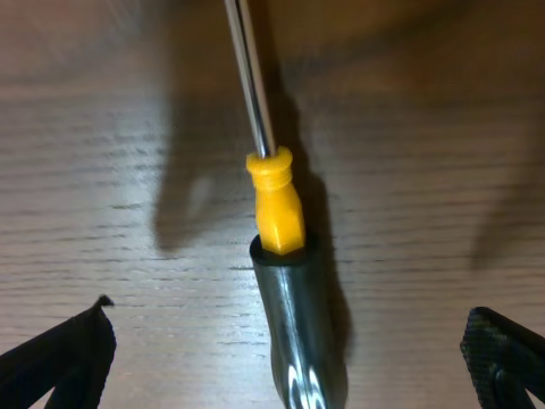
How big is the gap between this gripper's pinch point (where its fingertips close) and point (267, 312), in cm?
0.9

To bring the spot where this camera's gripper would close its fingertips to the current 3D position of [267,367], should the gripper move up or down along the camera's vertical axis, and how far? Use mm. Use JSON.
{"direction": "down", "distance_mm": 23}

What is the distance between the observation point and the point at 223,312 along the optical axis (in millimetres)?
119

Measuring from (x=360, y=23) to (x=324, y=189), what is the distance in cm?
3.8

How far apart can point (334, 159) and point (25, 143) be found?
0.255 ft

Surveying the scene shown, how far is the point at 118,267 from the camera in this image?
0.11 metres

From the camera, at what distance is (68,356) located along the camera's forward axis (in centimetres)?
8.1

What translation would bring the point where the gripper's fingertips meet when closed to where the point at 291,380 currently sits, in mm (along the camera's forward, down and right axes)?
(12, 17, 2)

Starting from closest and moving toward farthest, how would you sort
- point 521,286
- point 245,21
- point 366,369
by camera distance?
1. point 245,21
2. point 521,286
3. point 366,369

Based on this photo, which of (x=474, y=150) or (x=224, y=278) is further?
(x=224, y=278)

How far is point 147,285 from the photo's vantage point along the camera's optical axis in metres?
0.12

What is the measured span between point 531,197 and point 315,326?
6.3 cm

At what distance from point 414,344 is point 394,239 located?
0.04 meters

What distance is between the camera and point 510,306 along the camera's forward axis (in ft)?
0.34

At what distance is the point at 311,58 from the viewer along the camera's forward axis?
0.249 ft

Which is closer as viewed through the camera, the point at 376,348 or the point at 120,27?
the point at 120,27

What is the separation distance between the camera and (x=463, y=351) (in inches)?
3.68

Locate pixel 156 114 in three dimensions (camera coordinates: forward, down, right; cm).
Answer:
(8.6, -2.1, -2.7)

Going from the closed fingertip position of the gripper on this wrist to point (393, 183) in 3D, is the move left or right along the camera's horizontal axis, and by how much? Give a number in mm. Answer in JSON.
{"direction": "right", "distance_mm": 26}

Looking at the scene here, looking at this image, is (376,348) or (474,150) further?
(376,348)

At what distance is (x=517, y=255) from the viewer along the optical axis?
0.10 meters

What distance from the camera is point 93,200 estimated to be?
3.99 inches

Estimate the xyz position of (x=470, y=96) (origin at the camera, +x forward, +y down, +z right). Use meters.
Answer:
(0.076, -0.023, 0.042)

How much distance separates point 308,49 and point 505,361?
76mm

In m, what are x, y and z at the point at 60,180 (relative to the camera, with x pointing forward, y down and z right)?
(0.099, -0.006, -0.056)

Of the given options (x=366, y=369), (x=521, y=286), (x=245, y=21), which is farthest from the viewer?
(x=366, y=369)

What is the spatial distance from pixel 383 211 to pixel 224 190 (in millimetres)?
41
